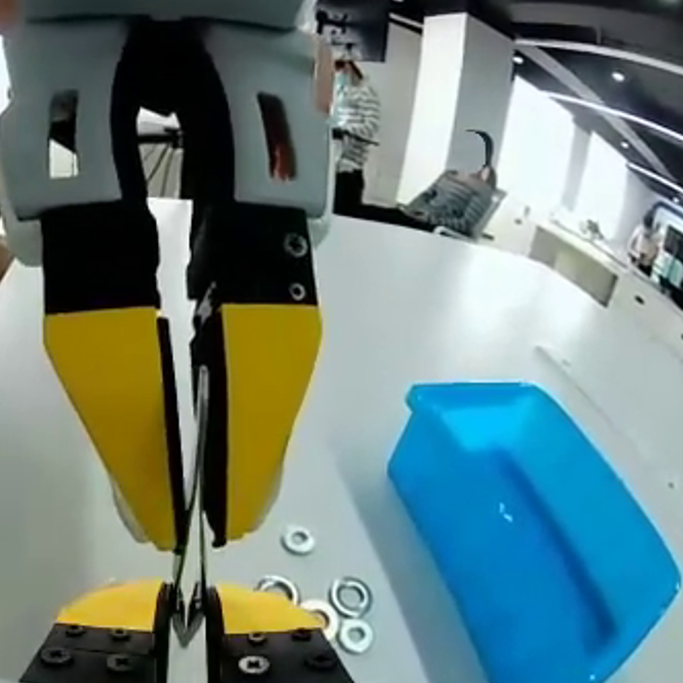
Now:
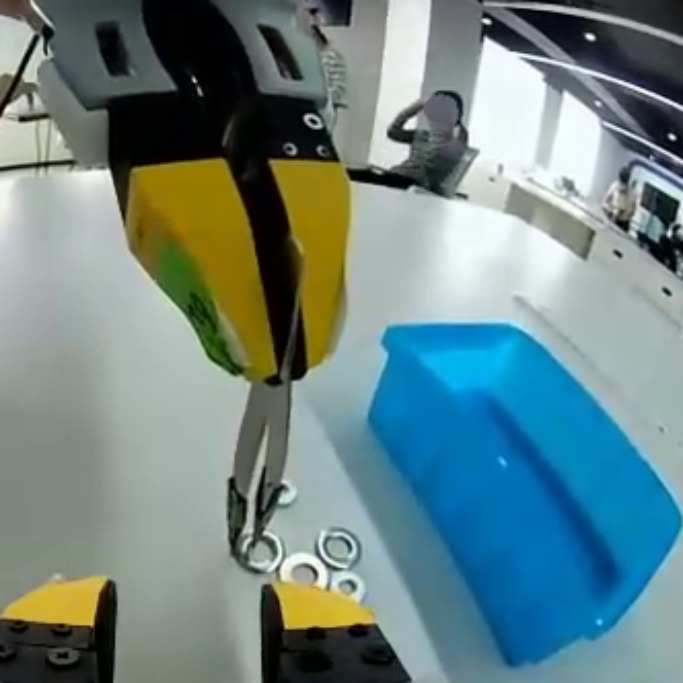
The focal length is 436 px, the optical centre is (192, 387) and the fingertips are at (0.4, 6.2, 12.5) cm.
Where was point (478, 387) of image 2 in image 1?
[495, 446]
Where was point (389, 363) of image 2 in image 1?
[411, 420]
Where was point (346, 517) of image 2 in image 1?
[361, 568]
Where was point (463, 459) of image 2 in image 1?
[475, 516]
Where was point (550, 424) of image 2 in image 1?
[561, 483]
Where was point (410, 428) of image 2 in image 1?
[427, 485]
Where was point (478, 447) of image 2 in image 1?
[489, 504]
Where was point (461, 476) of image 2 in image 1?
[472, 532]
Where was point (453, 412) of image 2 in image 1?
[469, 469]
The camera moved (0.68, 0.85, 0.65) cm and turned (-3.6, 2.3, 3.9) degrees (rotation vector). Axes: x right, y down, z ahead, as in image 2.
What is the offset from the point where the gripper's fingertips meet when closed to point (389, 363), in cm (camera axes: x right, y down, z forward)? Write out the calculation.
In image 1: (411, 420)
Lens distortion: too large to triangulate
Depth ~ 19.1 cm
Right of the camera ~ 9.4 cm
Down from the camera ~ -1.2 cm
From the fingertips = (right, down, depth) - fingertips = (9.4, -1.2, 19.1) - (0.4, 6.2, 12.5) = (9.0, -7.4, 6.6) cm
Between the fingers? no
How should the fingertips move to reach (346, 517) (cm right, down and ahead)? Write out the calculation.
In image 1: (361, 568)
Lens distortion: too large to triangulate
Depth ~ 17.2 cm
Right of the camera ~ 6.6 cm
Down from the camera ~ 5.5 cm
From the fingertips = (right, down, depth) - fingertips = (6.6, 5.5, 17.2) - (0.4, 6.2, 12.5) = (6.2, -0.7, 4.7) cm
Between the fingers? no
